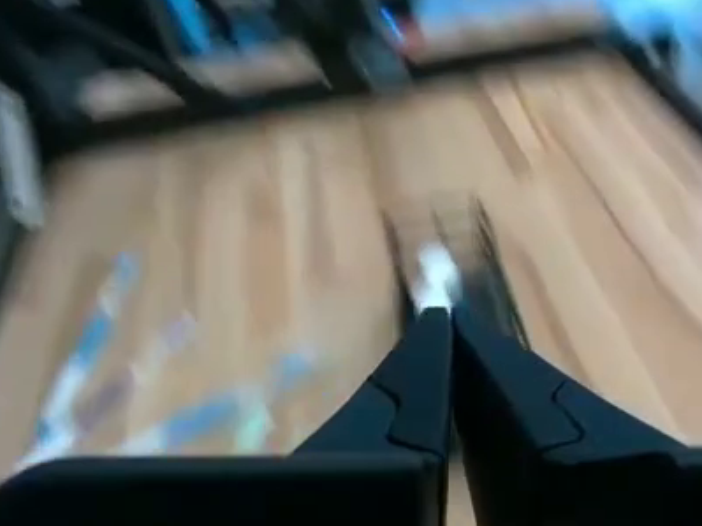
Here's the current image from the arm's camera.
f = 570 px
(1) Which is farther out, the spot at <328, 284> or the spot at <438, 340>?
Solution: The spot at <328, 284>.
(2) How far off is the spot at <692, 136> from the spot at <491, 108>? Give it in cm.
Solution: About 22.1 cm.
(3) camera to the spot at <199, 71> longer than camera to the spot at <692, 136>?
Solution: Yes.
